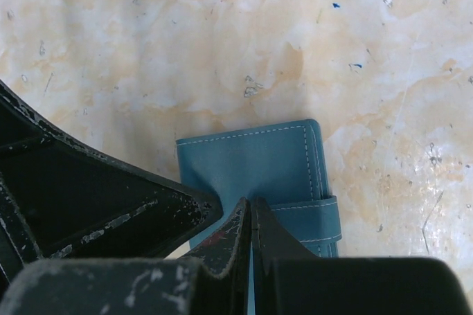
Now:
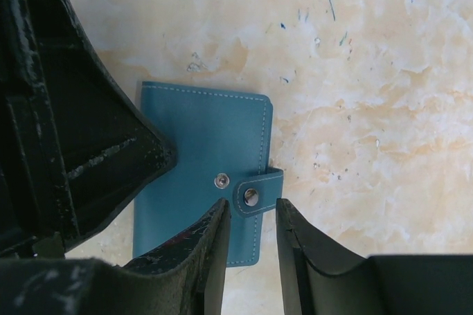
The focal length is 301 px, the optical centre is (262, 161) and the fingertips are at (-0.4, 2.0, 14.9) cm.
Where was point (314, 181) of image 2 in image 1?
[438, 183]
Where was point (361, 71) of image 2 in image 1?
out of view
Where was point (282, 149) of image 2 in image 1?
[376, 151]
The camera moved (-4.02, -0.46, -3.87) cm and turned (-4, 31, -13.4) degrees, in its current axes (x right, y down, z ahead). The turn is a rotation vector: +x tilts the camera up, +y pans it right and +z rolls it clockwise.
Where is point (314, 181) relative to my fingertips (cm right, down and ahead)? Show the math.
Same point in image 1: (438, 183)
Lens distortion: small
Corrected for the turn = (438, 183) rotated by (4, -31, 13.4) degrees = (253, 177)
Shift in x = 253 − 314 = -61 px
Pixels from centre = 253 − 262 = -9 px
Depth = (focal length × move right − pixels from centre × move ahead) ÷ shift = (301 × (-4.02) − (-9) × (-3.87)) ÷ (-61) = (-1210.02 − 34.83) ÷ (-61) = -1244.85 ÷ (-61) = 20.4 cm
Right of the camera = (x − centre x) × depth ÷ focal length = (314 − 262) × 20.4 ÷ 301 = 3.5 cm
Down from the camera = (y − centre y) × depth ÷ focal length = (181 − 161) × 20.4 ÷ 301 = 1.4 cm
Offset = (right, down, depth) − fingertips = (3.5, 1.4, 20.4) − (-0.4, 2.0, 14.9) = (3.9, -0.6, 5.5) cm
Between the fingers? no
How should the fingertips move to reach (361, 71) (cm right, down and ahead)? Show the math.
Same point in image 1: out of view, so can't triangulate
Depth ≈ 21.2 cm
Right of the camera = (x − centre x) × depth ÷ focal length = (361 − 262) × 21.2 ÷ 301 = 7.0 cm
Down from the camera = (y − centre y) × depth ÷ focal length = (71 − 161) × 21.2 ÷ 301 = -6.3 cm
Offset = (right, down, depth) − fingertips = (7.0, -6.3, 21.2) − (-0.4, 2.0, 14.9) = (7.4, -8.3, 6.3) cm
Between the fingers? no
